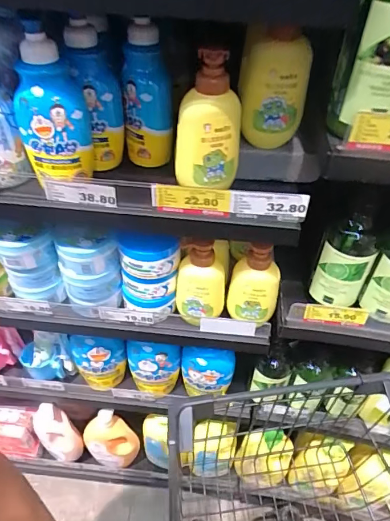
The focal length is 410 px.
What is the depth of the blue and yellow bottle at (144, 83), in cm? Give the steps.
Opposite edges: (141, 16), (152, 168)
Actual size ~ 19.1 cm
Apparent size = sqrt((152 - 141)**2 + (168 - 16)**2) = 152 px
Distance from the camera = focal length * actual size / apparent size = 410 * 19.1 / 152 = 51.5 cm
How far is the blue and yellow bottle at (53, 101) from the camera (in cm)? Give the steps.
Opposite edges: (28, 17), (68, 180)
Actual size ~ 18.9 cm
Apparent size = sqrt((68 - 28)**2 + (180 - 17)**2) = 168 px
Distance from the camera = focal length * actual size / apparent size = 410 * 18.9 / 168 = 46.1 cm
